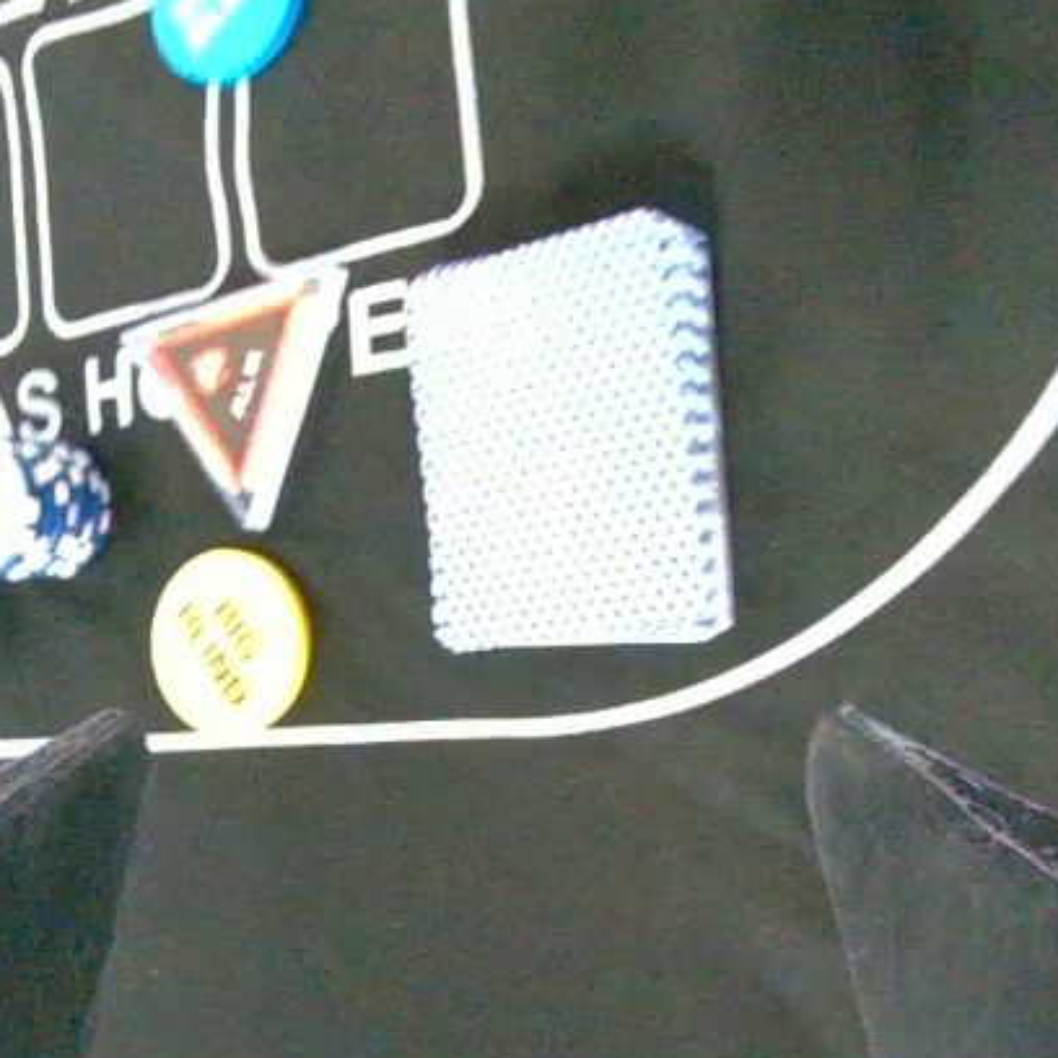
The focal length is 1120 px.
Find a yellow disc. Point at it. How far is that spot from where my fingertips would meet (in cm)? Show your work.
Where the fingertips would meet: at (473, 732), depth ~ 14.9 cm
Yellow disc: at (229, 639), depth ~ 30.4 cm
Forward = object depth - fingertip depth = 30.4 - 14.9 = 15.5 cm
Right of the fingertips ~ -6.7 cm
Down from the fingertips ~ -0.7 cm
Distance = sqrt(forward**2 + right**2 + down**2) = sqrt(15.5**2 + (-6.7)**2 + (-0.7)**2) = 16.9 cm
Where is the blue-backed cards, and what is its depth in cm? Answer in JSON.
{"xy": [571, 436], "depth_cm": 24.4}
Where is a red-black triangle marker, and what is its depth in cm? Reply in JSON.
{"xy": [237, 385], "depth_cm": 29.8}
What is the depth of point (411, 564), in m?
0.285
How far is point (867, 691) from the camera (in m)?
0.235
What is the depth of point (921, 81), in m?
0.230
